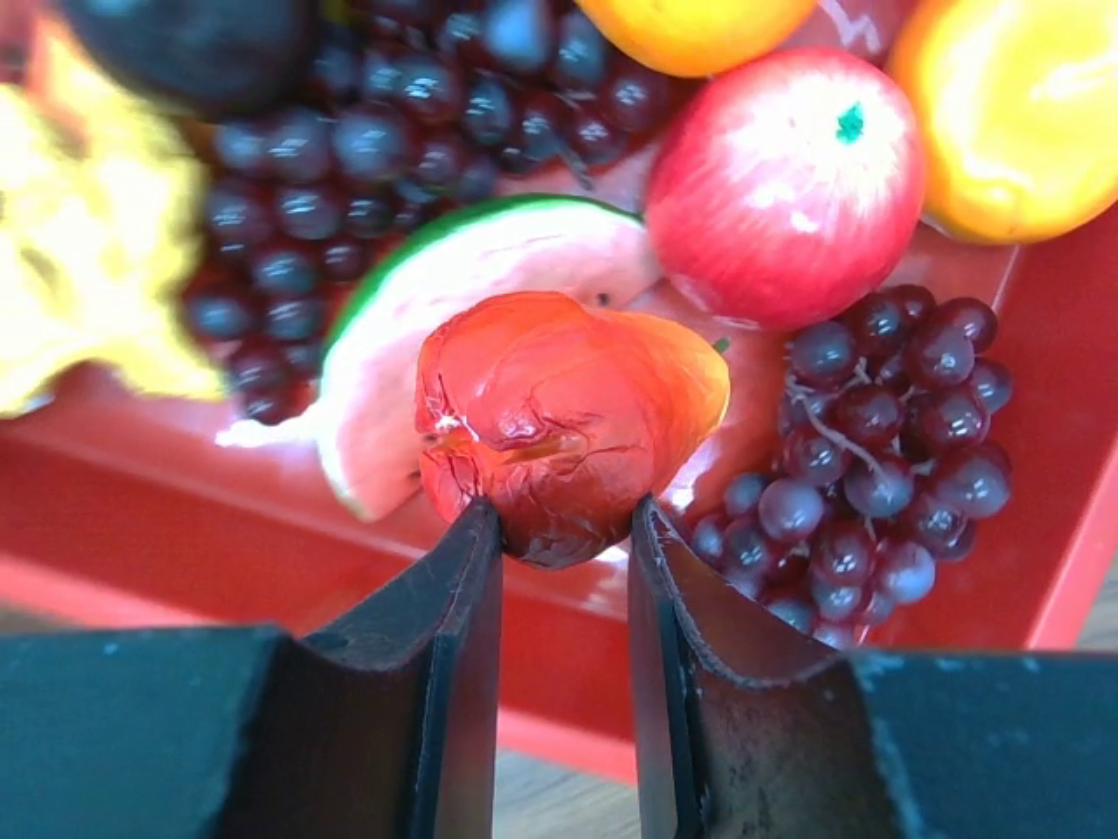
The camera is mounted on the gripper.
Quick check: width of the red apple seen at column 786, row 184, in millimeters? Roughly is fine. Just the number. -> 75
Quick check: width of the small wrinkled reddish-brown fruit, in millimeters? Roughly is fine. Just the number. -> 57
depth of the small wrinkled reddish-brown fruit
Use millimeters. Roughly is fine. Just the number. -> 125
